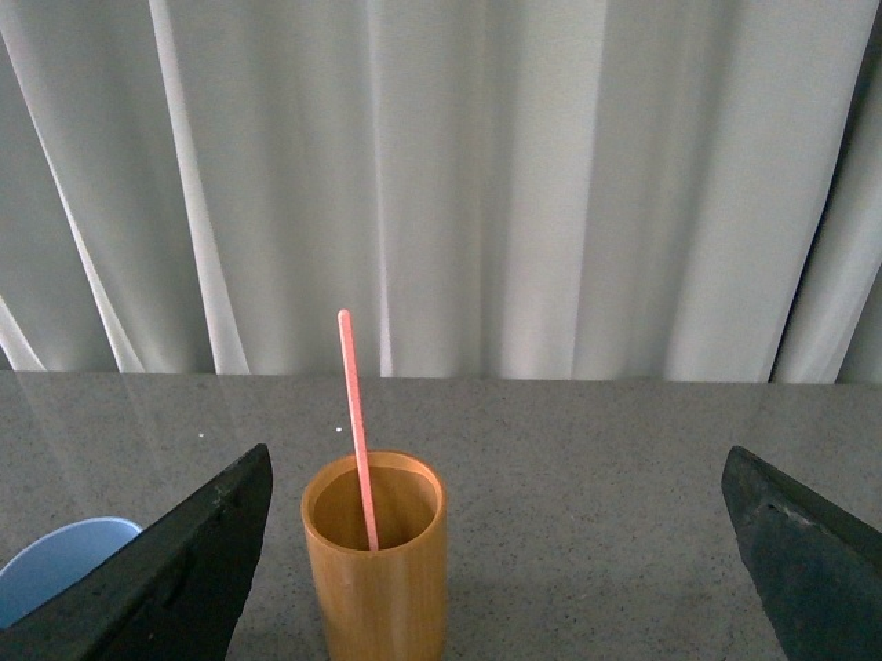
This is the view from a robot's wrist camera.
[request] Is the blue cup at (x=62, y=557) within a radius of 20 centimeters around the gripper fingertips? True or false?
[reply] False.
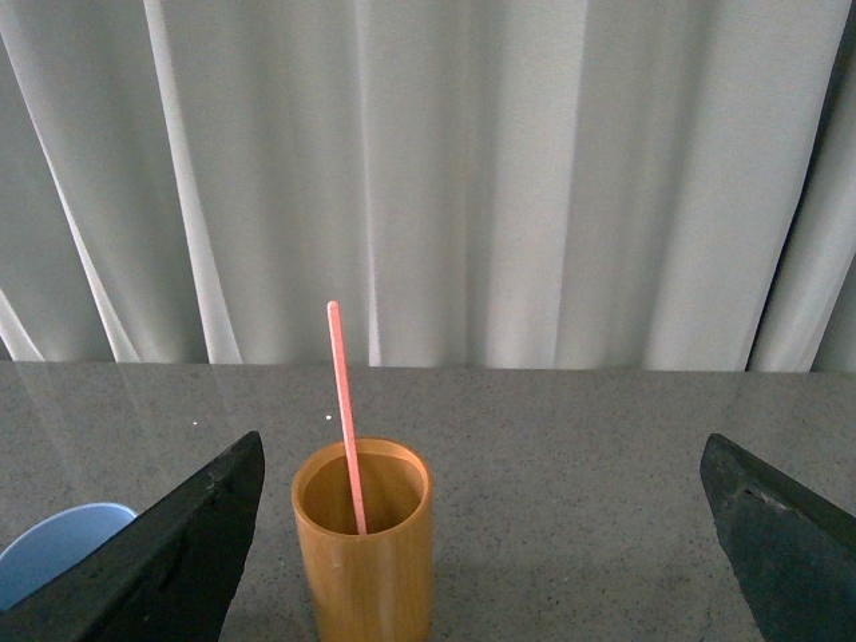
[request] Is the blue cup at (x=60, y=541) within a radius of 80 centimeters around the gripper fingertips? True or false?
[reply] True.
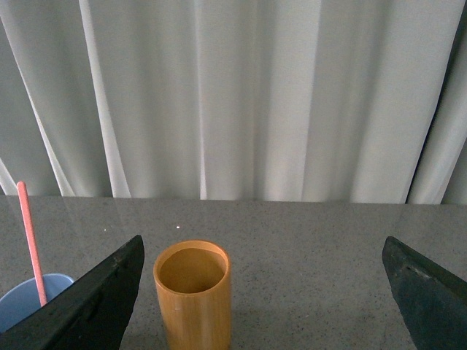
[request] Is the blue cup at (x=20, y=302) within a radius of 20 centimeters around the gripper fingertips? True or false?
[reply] False.
